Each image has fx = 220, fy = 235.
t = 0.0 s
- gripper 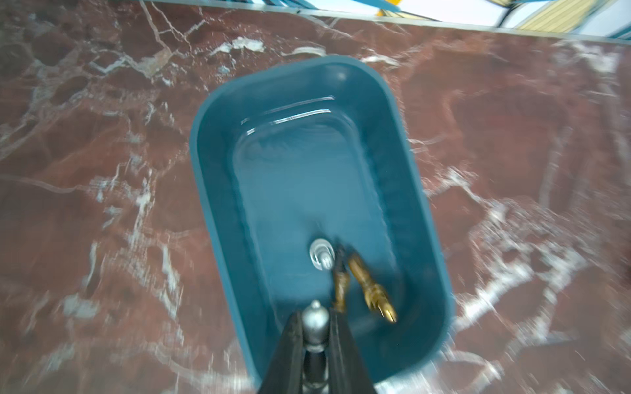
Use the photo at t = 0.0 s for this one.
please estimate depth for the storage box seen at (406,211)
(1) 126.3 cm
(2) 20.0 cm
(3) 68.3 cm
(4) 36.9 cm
2
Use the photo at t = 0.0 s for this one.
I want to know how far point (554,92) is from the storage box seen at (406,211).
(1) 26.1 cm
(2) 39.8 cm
1
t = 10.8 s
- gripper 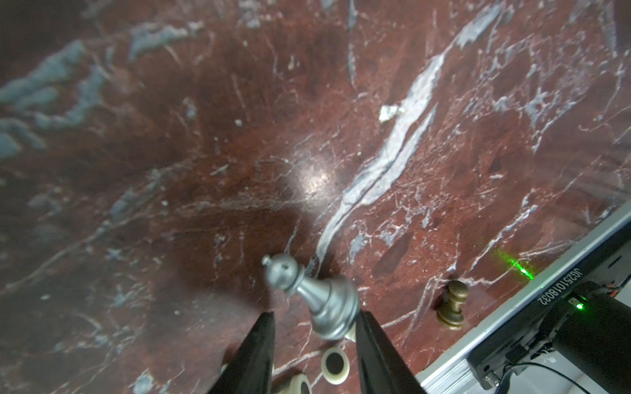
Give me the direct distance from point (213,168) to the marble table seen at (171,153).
1.2 cm.
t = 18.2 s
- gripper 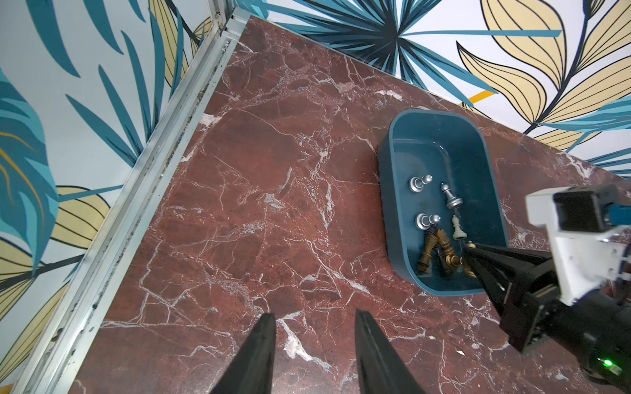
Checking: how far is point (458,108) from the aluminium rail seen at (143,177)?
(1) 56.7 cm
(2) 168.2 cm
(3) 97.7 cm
1
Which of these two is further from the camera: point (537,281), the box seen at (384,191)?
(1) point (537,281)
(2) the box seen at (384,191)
2
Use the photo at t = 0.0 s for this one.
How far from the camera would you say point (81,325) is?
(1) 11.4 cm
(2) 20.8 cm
2
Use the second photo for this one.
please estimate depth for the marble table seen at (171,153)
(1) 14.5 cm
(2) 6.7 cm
2
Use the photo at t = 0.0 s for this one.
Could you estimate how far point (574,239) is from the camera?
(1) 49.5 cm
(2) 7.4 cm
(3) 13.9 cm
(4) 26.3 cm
4
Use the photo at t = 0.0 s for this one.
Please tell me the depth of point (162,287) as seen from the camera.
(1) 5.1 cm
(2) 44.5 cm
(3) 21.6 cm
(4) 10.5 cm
3
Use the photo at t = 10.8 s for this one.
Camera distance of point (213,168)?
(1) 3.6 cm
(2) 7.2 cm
2
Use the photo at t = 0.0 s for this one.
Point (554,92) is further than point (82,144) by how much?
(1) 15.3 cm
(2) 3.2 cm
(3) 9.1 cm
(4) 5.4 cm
4
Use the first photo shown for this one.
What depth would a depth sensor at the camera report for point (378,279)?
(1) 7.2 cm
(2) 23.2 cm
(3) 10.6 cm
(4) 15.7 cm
2
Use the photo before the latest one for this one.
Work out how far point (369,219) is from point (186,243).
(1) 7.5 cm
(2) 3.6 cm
1
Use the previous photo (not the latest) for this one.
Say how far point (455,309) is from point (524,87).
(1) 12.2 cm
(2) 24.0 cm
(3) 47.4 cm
1
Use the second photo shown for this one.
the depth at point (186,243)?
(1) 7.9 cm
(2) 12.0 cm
1
